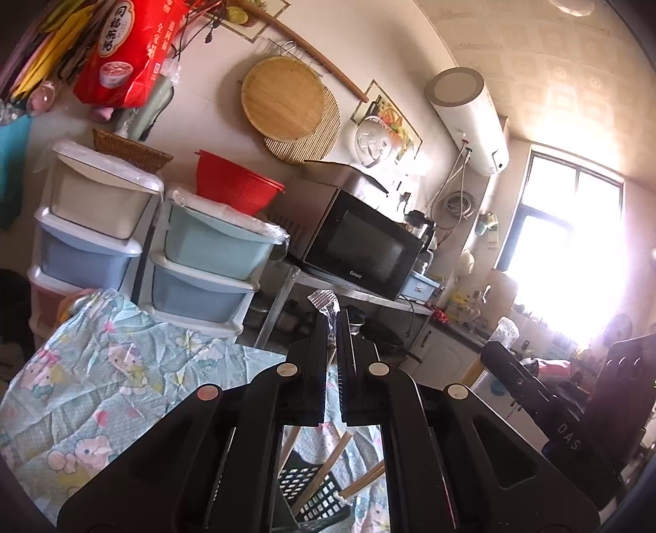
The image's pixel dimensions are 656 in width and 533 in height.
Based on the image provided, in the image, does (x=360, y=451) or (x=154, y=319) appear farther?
(x=154, y=319)

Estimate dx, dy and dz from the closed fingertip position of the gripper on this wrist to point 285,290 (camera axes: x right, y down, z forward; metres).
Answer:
(-0.121, 0.050, 0.607)

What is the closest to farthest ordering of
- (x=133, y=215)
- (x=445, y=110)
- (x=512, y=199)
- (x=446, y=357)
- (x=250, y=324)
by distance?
1. (x=133, y=215)
2. (x=250, y=324)
3. (x=445, y=110)
4. (x=446, y=357)
5. (x=512, y=199)

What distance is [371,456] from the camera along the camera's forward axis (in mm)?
387

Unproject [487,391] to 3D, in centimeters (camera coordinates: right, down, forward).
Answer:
(94.3, 76.7, 112.5)

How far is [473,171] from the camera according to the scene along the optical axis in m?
1.738

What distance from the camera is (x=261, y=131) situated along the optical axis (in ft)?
2.684

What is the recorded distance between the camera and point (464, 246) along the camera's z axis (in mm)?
1750

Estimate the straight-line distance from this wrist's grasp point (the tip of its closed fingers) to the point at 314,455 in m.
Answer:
0.379

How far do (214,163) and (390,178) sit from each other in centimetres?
108.5

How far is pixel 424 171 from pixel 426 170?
2.3 centimetres

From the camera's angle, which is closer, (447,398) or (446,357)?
(447,398)

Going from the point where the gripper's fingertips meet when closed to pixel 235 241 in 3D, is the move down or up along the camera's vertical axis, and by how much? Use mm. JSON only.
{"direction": "up", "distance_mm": 85}

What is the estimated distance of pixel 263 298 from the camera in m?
1.097

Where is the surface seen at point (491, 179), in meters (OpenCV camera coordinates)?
(1.379, -0.687, 1.722)

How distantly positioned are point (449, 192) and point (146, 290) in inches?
77.81

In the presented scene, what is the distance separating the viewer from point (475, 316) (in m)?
1.609

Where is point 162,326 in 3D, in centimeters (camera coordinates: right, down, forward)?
(-38.0, 14.9, 48.3)

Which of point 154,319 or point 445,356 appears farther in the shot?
point 445,356

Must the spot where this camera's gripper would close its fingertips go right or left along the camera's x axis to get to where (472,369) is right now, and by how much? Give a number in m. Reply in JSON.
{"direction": "right", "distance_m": 0.104}

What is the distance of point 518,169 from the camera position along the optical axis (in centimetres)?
177.1

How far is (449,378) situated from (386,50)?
1.996 meters

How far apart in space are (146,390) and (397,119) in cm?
158.0

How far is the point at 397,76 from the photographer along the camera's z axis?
1.138 metres

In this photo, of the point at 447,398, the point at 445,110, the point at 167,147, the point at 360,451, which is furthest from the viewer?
the point at 445,110

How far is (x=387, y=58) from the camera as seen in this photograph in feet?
3.443

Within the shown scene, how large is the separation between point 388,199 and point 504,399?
4.632 feet
